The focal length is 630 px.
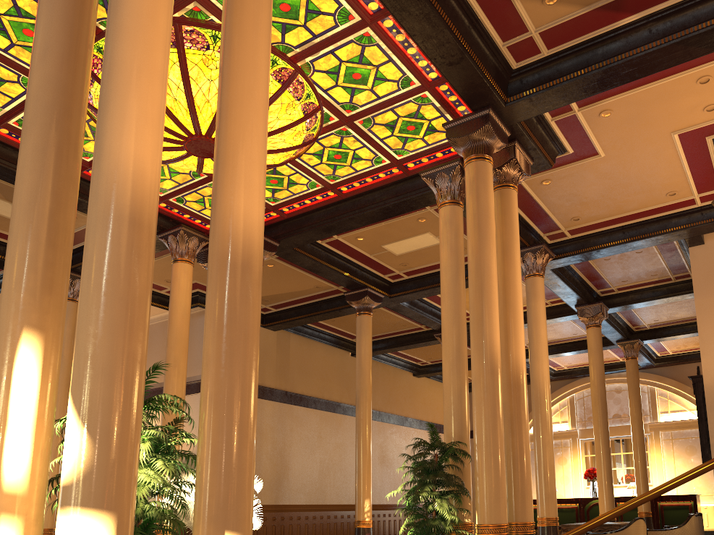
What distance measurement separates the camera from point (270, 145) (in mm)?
8631

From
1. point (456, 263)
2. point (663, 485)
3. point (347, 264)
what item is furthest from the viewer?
point (347, 264)

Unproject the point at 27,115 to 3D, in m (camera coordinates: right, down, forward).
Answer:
(-2.05, -0.91, 4.30)

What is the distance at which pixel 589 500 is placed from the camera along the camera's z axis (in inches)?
736

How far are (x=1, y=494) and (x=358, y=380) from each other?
1023cm

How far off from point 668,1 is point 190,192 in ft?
23.5

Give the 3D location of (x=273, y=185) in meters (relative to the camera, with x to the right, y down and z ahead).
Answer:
(-1.32, -1.26, 10.46)

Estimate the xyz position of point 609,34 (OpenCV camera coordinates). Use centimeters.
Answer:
(275, -253, 731)

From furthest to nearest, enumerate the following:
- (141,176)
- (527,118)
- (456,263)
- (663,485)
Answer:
(456,263), (527,118), (663,485), (141,176)

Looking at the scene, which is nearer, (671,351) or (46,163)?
(46,163)

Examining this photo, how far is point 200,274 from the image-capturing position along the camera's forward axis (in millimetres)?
14056

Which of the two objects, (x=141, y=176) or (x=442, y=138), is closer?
(x=141, y=176)

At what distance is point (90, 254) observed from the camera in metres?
3.42

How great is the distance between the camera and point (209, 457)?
12.0 ft

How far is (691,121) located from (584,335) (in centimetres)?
1081

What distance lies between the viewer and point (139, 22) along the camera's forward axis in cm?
393

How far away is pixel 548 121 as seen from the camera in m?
8.83

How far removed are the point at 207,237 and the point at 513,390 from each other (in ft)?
20.7

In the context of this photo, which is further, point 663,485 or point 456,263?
point 456,263

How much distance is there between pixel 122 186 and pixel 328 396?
15277mm

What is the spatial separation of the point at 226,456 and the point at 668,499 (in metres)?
18.0

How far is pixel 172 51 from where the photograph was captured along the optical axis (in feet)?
24.2

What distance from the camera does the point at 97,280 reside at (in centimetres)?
335
